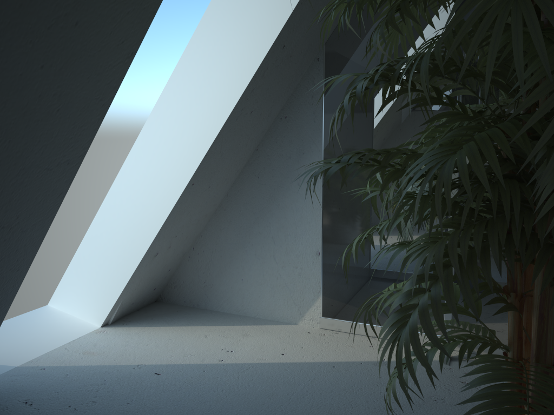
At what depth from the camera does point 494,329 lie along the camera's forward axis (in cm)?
205

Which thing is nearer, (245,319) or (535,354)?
(535,354)

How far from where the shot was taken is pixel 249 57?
6.18ft

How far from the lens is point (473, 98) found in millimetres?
1970

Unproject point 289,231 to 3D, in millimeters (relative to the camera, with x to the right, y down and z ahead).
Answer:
(61, 117, 2392)

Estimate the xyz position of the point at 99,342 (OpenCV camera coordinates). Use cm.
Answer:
(-83, 63, 223)

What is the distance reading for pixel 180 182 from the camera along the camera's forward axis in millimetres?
2097

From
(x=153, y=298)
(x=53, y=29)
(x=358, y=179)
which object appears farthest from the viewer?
(x=153, y=298)

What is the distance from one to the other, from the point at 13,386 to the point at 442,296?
166 centimetres

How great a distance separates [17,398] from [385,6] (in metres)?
1.78

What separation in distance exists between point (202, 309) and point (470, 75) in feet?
6.99

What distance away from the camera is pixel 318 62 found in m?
2.22

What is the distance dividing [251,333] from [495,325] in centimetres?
110

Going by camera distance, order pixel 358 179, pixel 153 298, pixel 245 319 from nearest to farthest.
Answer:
pixel 358 179, pixel 245 319, pixel 153 298

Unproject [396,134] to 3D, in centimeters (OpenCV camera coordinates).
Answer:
(53, -32, 212)

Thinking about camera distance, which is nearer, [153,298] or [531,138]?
[531,138]

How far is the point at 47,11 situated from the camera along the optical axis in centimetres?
101

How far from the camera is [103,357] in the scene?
6.81ft

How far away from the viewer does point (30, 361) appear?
6.70 feet

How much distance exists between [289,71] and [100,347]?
150 centimetres

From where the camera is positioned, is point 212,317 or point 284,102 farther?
point 212,317

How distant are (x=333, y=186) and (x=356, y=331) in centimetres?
71

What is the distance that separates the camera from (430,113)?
6.72 feet
